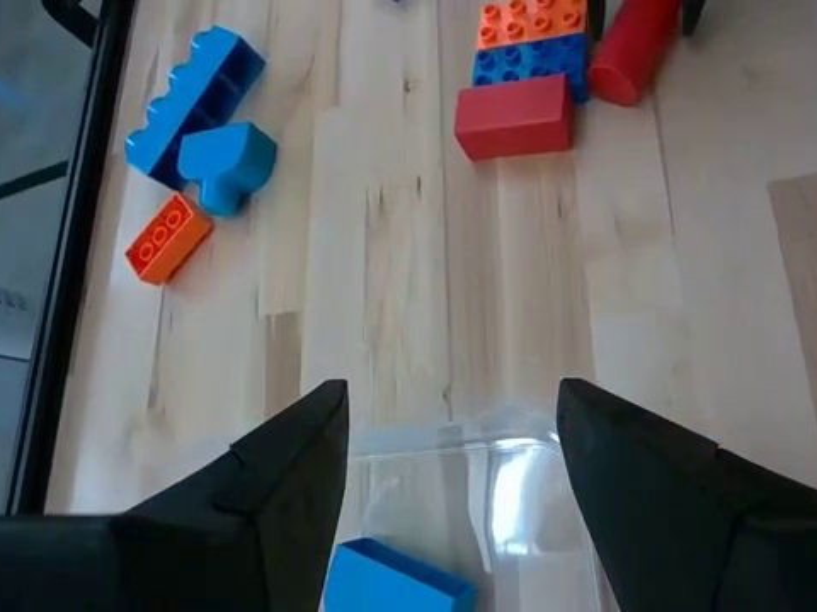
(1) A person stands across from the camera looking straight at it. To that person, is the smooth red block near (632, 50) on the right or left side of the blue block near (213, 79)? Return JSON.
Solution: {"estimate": "left"}
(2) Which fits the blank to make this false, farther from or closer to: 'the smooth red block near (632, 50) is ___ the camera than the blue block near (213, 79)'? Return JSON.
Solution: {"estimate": "farther from"}
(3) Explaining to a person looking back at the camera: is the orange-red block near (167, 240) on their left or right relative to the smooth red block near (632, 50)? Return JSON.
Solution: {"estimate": "right"}
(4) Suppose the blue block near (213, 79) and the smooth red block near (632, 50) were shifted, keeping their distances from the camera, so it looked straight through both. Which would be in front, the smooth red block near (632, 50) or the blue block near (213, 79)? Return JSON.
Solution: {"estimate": "the smooth red block"}
